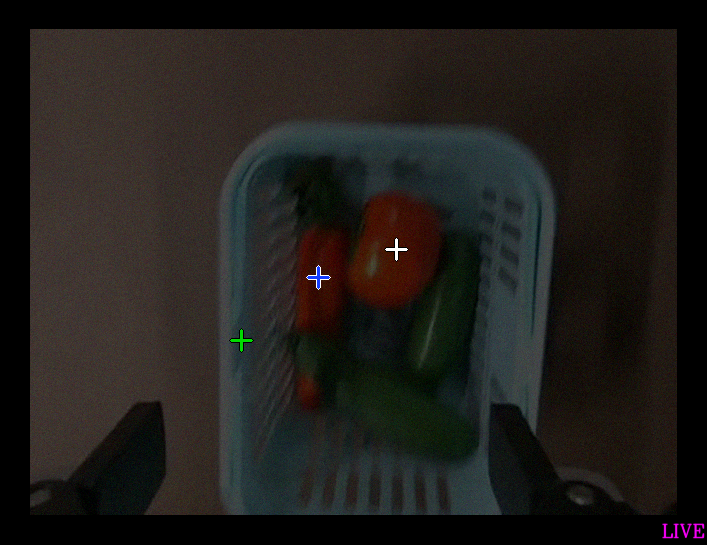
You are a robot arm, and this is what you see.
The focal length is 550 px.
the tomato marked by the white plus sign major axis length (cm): 9.0
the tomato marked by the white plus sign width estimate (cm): 6.3
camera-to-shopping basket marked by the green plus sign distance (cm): 35.2
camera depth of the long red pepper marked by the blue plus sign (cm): 45.0
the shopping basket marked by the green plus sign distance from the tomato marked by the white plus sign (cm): 12.8
